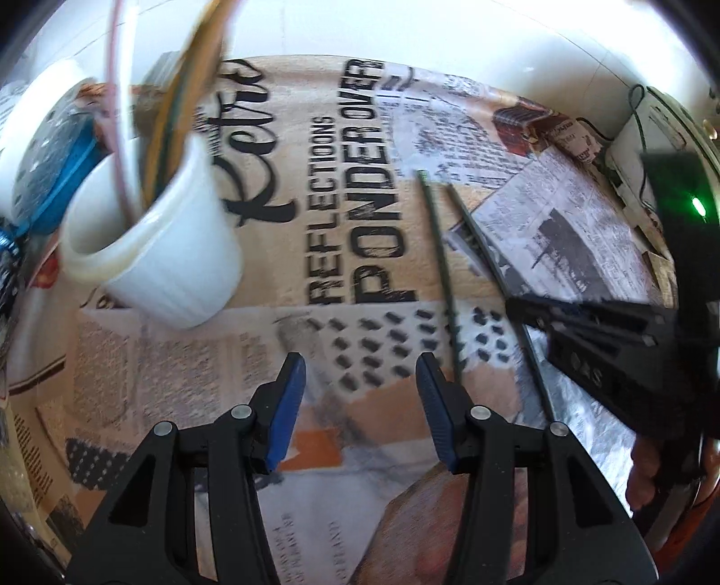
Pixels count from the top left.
**Question:** Any idea how far point (x=501, y=436) is from point (x=443, y=80) (m)? Reply in plain English.
**Answer:** Approximately 0.32 m.

**Question:** Quick check: how far is point (x=301, y=316) from point (x=186, y=241) (m)? Reply in plain English.
**Answer:** Estimated: 0.08 m.

**Question:** Along the viewing direction, how far away is point (x=298, y=432) (m)? Reply in plain English.
**Answer:** 0.13 m, roughly.

**Question:** Point (x=368, y=106) is how far from the camera (m)? Reply in plain English.
**Answer:** About 0.26 m from the camera.

